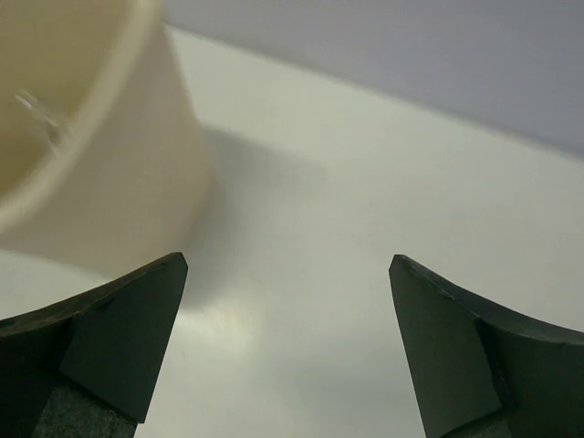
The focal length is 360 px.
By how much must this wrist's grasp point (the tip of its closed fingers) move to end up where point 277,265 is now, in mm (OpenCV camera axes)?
(-21, 40, 284)

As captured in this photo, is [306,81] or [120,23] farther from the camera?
[306,81]

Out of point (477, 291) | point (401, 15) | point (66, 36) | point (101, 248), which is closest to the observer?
point (101, 248)

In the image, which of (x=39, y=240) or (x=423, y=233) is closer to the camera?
(x=39, y=240)

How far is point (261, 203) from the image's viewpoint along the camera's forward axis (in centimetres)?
45.5

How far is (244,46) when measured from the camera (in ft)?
1.710

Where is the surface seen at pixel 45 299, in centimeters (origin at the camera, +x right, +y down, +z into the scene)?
(-29.6, 9.7, 41.0)

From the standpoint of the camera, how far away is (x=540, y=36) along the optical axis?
363mm

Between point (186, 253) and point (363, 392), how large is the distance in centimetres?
26.0

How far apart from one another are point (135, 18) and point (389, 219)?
34.6 cm

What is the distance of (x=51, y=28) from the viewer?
0.300 meters

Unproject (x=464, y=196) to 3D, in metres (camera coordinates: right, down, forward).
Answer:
(0.217, -0.026, 0.470)

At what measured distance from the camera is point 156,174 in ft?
0.955

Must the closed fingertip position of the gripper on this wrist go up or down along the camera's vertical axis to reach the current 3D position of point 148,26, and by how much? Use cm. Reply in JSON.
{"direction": "up", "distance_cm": 13.4}

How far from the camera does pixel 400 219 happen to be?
0.456 m

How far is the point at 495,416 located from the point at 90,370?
0.090 meters

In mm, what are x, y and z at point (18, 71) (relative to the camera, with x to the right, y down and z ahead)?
(-257, -132, 324)

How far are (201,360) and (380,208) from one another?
281 mm

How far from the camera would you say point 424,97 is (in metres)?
0.498

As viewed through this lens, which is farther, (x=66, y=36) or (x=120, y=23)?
(x=66, y=36)

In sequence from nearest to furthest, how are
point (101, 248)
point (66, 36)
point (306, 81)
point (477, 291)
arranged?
point (101, 248)
point (66, 36)
point (477, 291)
point (306, 81)

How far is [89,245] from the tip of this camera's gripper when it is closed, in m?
0.179

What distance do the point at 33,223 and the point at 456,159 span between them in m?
0.470

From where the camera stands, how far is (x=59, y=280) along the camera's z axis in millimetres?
417

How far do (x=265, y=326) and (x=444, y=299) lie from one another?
13.53 inches

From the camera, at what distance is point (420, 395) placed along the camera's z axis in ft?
0.371

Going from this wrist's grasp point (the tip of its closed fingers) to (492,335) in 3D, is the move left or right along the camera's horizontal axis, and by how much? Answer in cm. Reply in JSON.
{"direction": "right", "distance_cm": 4.4}
